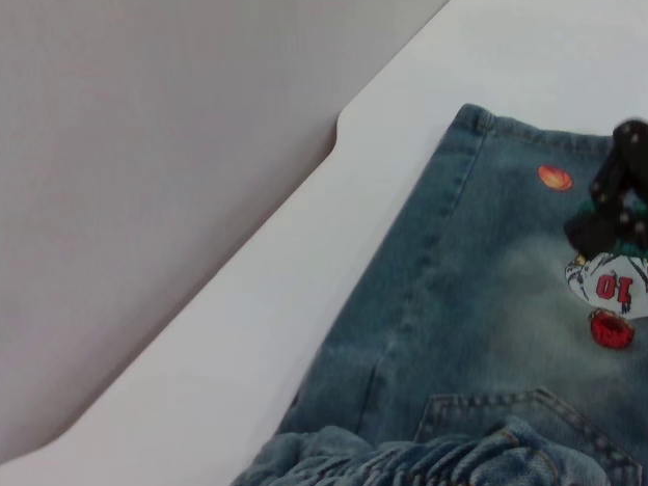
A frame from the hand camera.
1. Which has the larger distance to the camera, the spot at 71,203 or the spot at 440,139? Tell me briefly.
The spot at 440,139 sits farther back.
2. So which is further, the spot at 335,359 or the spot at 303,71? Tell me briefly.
The more distant is the spot at 303,71.
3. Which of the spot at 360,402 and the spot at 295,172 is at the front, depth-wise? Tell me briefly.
That's the spot at 360,402.
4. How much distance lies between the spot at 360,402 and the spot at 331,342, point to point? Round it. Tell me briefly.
Straight line: 5 cm.
